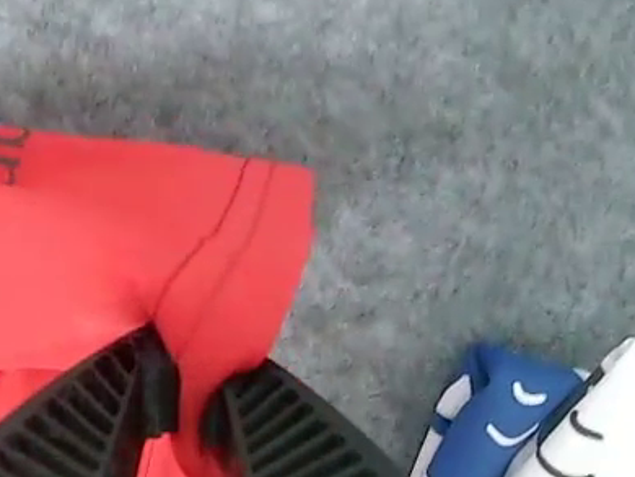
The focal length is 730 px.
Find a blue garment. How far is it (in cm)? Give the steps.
Pixel: (503, 393)
Edges: (443, 394), (516, 452)
Size in the image = sqrt((516 - 443)^2 + (452 - 394)^2) = 93 px
True size ≈ 2.6 cm
Distance = focal length * true size / size in the image = 730 * 2.6 / 93 = 20.4 cm
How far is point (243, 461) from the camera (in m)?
0.10
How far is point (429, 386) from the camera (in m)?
0.23
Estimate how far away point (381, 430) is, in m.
0.23
